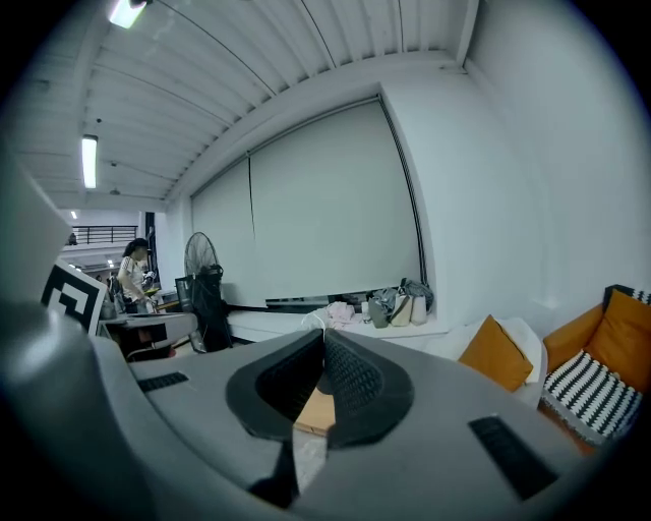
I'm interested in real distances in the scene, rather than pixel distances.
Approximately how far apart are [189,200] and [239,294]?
2.261 m

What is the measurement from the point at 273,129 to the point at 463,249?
226.8 cm

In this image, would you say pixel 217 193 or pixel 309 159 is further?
pixel 217 193

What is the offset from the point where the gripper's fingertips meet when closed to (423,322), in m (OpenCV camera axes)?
(0.758, 0.438, 0.932)

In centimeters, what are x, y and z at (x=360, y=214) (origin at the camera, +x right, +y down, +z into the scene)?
(30.2, -40.9, 135.0)

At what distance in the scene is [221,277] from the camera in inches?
51.68

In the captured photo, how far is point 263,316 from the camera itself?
186.5cm

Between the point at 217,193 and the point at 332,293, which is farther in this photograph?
the point at 217,193

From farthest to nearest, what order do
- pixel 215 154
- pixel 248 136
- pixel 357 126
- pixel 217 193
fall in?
pixel 217 193, pixel 215 154, pixel 248 136, pixel 357 126

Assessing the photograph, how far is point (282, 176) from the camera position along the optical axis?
1.578m

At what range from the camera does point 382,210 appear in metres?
1.285

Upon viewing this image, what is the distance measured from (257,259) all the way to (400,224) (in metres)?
1.616

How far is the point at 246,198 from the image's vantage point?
70.63 inches

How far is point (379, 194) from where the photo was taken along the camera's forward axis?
4.190ft

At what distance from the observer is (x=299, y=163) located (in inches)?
58.79

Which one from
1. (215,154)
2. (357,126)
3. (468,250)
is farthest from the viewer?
(215,154)

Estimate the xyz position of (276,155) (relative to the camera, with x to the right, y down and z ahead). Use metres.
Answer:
(-0.611, -1.243, 1.586)

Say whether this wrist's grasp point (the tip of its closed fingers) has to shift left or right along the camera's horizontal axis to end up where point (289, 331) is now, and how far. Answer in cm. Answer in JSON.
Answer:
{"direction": "left", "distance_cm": 38.7}

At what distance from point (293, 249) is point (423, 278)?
4.257 ft

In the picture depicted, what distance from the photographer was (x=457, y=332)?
902 millimetres

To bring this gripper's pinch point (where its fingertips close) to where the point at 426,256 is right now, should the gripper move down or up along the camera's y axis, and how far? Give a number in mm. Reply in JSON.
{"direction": "up", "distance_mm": 71}

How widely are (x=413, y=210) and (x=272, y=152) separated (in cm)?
172.0

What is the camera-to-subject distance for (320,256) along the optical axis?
59.64 inches

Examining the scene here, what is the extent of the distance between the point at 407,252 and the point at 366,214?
49.9 cm

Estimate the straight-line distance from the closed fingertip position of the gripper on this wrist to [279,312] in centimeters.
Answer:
200.4

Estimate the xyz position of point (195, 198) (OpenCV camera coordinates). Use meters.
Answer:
(-2.516, -1.153, 2.306)
